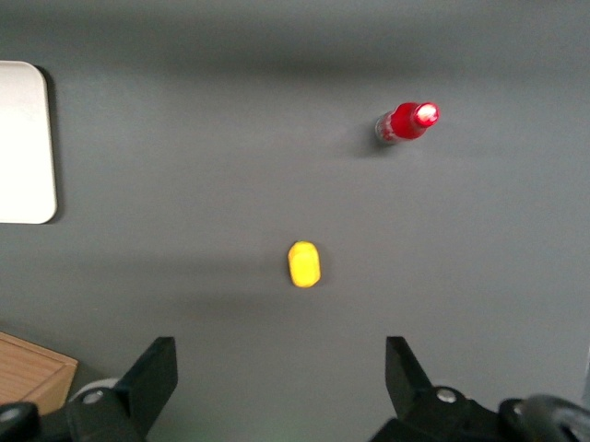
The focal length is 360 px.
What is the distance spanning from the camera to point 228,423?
68.3 centimetres

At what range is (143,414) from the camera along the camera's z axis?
112 millimetres

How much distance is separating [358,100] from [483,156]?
23.2cm

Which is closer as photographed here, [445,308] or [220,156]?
[220,156]

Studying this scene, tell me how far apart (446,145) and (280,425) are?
23.76 inches

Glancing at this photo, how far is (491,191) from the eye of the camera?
606 mm

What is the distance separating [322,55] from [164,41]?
255 millimetres

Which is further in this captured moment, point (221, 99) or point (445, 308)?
point (445, 308)

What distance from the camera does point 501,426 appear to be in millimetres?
89

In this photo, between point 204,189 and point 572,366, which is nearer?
point 204,189

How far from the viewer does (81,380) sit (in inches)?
26.32

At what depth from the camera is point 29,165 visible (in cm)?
59.9

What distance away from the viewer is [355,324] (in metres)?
0.648

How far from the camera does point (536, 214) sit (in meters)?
0.613

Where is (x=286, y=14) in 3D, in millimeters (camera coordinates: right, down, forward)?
(-21, -330, 561)

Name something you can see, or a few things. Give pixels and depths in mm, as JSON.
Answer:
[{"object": "bottle", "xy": [406, 124], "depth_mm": 450}]

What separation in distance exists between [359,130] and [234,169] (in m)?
0.219

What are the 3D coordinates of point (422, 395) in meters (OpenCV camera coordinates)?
(0.034, 0.049, 0.098)
